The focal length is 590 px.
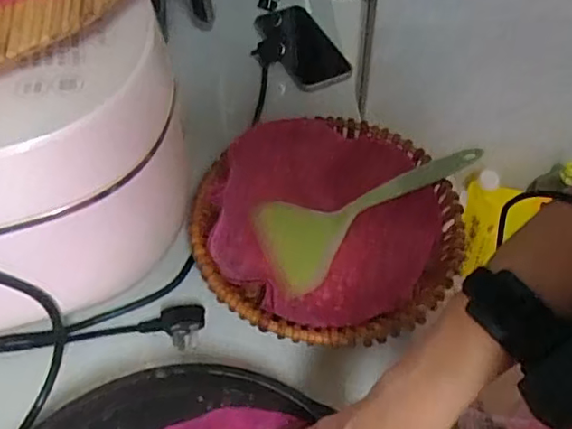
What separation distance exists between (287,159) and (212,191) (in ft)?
0.275

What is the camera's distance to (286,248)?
1.936 feet

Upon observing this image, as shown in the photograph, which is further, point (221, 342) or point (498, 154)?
point (498, 154)

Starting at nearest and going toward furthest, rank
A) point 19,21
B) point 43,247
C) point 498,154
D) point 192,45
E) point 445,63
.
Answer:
point 19,21 < point 43,247 < point 192,45 < point 445,63 < point 498,154

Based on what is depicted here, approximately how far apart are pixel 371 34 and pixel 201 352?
72.7cm

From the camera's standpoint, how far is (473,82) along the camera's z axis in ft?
3.938

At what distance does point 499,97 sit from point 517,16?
0.664 feet

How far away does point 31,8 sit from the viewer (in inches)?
15.08

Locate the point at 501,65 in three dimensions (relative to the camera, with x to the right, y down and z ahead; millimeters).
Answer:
(439, -304, 1166)

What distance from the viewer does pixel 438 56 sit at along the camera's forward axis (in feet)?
3.737

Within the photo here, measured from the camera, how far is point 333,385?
0.524m

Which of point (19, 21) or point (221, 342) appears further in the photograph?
point (221, 342)

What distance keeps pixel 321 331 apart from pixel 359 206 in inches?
5.70

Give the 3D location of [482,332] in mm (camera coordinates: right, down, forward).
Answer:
(117, 71, 345)

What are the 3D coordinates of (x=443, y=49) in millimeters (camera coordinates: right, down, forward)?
(306, -322, 1124)

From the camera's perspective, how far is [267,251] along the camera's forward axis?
0.591 m

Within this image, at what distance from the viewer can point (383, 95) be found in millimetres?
1200

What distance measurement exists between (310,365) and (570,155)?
1.063 metres

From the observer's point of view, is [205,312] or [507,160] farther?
[507,160]

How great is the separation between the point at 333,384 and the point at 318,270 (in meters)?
0.109

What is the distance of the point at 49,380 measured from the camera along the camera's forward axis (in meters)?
0.538

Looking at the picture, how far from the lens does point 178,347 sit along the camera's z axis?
55.3cm

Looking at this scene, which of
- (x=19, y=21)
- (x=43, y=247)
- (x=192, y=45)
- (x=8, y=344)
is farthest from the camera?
(x=192, y=45)
